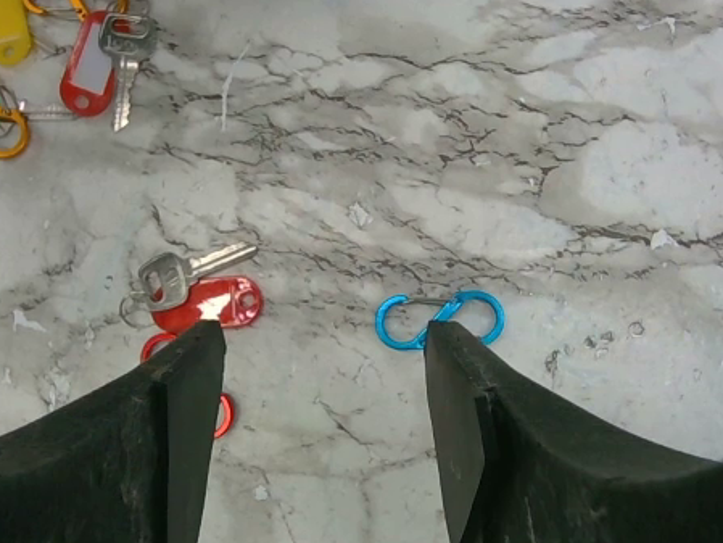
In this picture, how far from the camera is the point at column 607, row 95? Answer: around 26.2 cm
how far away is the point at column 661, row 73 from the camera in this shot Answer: around 26.1 cm
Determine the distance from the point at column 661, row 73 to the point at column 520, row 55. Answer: around 5.8 cm
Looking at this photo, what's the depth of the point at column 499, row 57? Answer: around 26.8 cm
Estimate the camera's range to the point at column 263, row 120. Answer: around 27.7 cm
